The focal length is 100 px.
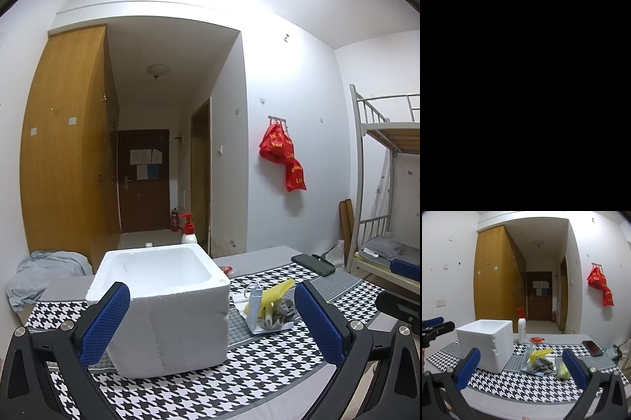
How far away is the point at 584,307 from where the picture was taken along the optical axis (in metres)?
1.282

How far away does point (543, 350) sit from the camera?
320 mm

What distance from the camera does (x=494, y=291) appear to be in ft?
5.161

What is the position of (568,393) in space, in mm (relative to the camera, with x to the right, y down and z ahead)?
(130, 227, 201)

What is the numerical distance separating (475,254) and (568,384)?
223.8 cm

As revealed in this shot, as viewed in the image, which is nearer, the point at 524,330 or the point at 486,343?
the point at 486,343

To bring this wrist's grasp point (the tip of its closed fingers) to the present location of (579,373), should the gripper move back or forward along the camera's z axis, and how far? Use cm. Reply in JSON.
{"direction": "back", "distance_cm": 6.0}

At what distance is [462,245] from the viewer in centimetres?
109.8

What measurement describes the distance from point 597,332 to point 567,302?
155.9cm

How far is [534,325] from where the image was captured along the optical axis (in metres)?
3.484

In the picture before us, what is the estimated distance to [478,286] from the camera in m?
1.600

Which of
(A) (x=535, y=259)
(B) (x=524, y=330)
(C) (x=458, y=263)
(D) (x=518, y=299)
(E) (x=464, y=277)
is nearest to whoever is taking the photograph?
(B) (x=524, y=330)

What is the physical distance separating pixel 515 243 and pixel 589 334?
2.812 meters

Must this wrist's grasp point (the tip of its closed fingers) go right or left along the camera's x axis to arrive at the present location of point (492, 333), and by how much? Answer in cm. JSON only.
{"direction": "left", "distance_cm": 9.4}

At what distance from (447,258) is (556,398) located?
1749mm

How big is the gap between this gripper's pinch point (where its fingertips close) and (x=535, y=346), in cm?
41.2

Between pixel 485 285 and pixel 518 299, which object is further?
pixel 518 299

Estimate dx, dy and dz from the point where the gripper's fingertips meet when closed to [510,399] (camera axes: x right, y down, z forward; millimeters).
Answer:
(-35, 188, 67)

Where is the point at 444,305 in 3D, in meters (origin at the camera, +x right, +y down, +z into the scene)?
(-1.102, -0.157, 0.995)

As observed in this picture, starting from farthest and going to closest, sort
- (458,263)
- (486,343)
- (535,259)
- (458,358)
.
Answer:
(535,259)
(458,263)
(458,358)
(486,343)

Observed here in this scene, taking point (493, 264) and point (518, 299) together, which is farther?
point (518, 299)

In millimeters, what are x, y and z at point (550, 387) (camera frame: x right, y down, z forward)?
(77, 221, 239)

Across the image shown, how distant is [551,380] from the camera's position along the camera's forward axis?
0.270m

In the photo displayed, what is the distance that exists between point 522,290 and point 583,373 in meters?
3.293

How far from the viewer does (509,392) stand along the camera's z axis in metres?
0.221

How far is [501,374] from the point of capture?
0.298m

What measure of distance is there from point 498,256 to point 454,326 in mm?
1702
